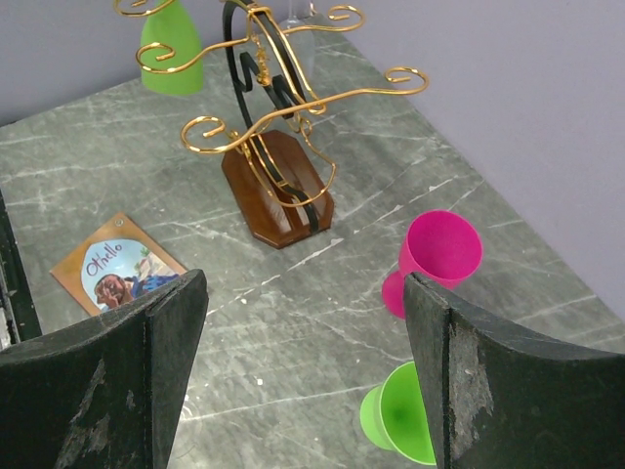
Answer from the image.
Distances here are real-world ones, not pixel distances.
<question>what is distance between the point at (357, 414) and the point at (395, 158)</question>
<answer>About 415 millimeters.</answer>
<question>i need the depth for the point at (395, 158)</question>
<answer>The camera is 673 millimeters from the point at (395, 158).</answer>
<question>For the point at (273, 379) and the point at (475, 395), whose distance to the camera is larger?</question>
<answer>I think the point at (273, 379).</answer>
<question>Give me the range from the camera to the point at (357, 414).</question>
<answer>Maybe 481 millimeters.</answer>
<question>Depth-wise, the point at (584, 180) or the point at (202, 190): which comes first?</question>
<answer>the point at (584, 180)</answer>
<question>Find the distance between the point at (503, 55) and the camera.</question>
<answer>About 527 millimeters.</answer>
